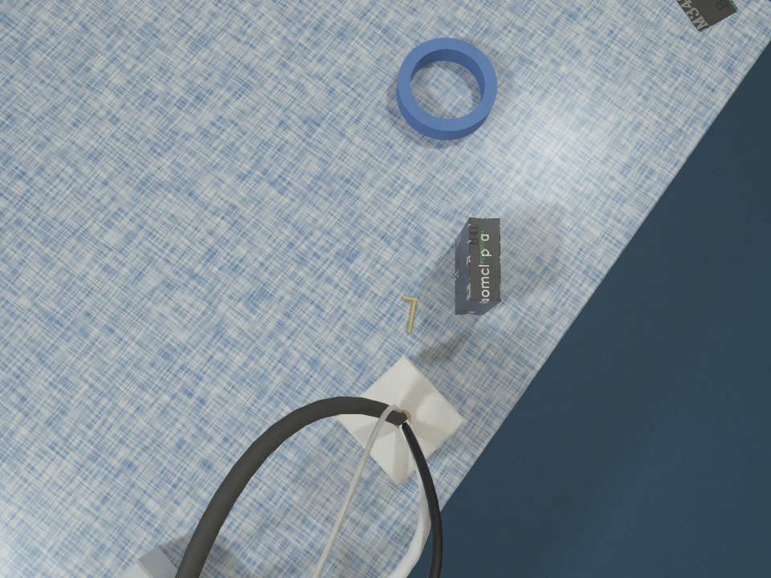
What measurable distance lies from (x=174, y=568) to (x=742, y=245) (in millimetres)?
1216

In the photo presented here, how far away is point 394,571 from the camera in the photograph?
47.0 centimetres

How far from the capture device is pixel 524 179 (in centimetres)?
71.3

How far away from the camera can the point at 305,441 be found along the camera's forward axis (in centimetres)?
65.5

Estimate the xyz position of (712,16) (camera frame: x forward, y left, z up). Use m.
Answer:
(0.756, -0.356, 0.297)

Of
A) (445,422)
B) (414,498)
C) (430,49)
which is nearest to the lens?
(445,422)

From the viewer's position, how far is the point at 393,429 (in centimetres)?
56.9

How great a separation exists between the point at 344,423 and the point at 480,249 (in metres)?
0.191

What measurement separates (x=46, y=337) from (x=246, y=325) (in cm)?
18.8

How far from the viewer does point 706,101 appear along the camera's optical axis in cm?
73.8

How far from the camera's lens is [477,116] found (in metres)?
0.697

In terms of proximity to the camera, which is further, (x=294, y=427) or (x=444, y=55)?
(x=444, y=55)

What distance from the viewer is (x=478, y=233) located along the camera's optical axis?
0.611 m

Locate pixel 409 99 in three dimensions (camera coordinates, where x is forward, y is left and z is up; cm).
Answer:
(69.7, -2.5, 19.0)

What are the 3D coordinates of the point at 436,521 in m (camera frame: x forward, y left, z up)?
(0.479, -0.035, -0.160)

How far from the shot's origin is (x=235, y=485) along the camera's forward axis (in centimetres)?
39.3

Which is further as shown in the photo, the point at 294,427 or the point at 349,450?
the point at 349,450

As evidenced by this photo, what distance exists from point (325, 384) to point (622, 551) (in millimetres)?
857

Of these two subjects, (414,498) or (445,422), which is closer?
(445,422)

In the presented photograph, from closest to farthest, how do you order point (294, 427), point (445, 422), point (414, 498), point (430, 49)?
1. point (294, 427)
2. point (445, 422)
3. point (414, 498)
4. point (430, 49)

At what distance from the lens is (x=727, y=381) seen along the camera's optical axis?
1323 mm

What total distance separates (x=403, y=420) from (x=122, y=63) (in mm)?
468

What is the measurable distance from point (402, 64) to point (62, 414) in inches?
18.60
